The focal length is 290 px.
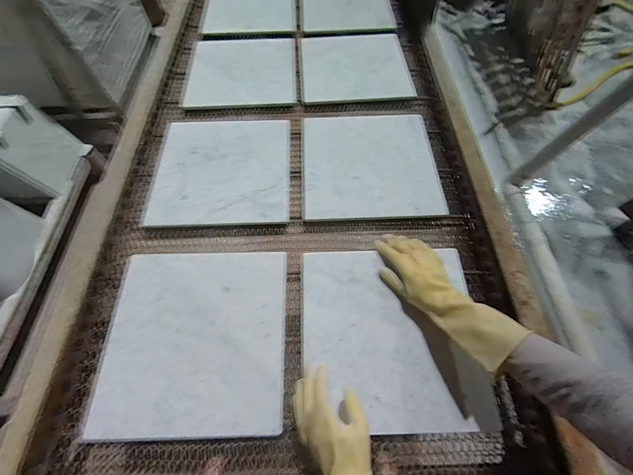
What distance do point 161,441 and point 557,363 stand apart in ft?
1.834

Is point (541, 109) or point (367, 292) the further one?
point (541, 109)

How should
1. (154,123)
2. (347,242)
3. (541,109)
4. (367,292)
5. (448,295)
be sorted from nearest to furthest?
(448,295) < (367,292) < (347,242) < (154,123) < (541,109)

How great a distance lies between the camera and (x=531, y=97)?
1801mm

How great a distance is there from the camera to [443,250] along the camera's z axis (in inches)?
22.61

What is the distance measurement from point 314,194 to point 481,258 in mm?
362

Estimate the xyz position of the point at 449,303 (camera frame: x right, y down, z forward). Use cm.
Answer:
(21.1, 10.5, 46.0)

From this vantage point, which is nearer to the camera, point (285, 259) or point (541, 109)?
point (285, 259)

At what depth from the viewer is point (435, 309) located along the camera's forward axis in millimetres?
468

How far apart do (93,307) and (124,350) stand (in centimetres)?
11.8

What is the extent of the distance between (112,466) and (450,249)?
674 mm

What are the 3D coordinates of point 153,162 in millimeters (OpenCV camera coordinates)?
(-390, -180, 693)

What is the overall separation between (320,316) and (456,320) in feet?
0.719

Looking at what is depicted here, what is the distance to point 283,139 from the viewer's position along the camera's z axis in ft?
2.297

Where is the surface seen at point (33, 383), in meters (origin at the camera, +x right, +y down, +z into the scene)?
(-0.469, 0.243, 0.479)

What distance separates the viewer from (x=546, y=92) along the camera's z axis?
1.775 m

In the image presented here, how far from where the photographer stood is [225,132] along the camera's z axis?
71.7 centimetres

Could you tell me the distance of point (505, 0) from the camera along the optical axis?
2033 millimetres

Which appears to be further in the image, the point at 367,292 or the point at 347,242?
the point at 347,242

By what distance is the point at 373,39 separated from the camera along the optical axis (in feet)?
2.942

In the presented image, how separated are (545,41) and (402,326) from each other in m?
2.040

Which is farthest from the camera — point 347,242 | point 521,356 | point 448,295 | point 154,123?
point 154,123

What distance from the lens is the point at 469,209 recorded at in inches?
24.77
